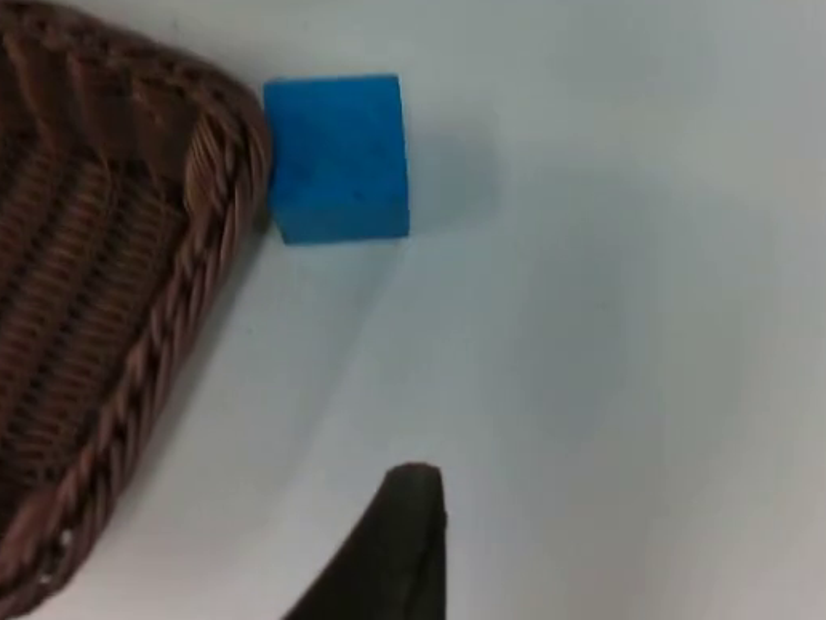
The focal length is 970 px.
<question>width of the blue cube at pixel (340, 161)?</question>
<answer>I'd say 47mm.</answer>
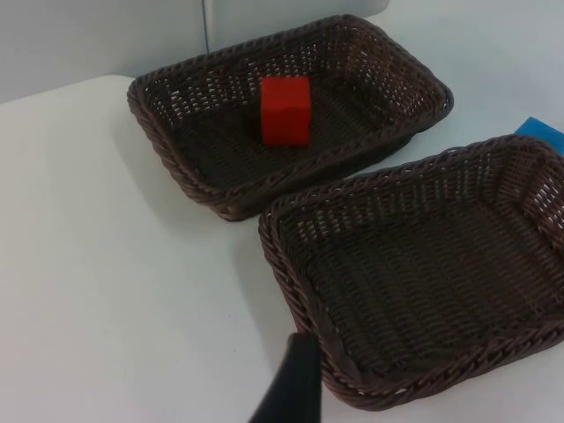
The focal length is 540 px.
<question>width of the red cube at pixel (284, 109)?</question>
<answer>I'd say 49mm.</answer>
